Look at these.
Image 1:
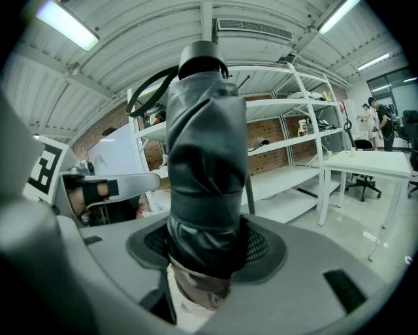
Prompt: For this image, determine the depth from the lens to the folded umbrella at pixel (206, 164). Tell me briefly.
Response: Around 6.6 centimeters.

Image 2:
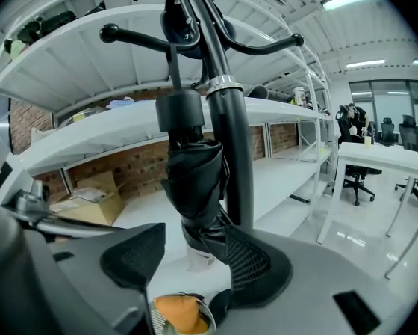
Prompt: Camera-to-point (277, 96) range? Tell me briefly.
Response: 139.5 centimeters, roughly.

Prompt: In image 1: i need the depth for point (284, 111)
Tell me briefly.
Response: About 115.9 centimeters from the camera.

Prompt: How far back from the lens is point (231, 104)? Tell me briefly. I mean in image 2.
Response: Roughly 12.8 centimeters.

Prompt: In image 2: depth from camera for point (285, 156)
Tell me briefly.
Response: 122.0 centimeters or so.

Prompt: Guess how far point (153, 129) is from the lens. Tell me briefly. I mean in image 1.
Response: Maybe 77.7 centimeters.

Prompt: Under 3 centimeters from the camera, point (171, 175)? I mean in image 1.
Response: no

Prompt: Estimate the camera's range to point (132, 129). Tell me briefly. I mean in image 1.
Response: It's 77.6 centimeters away.

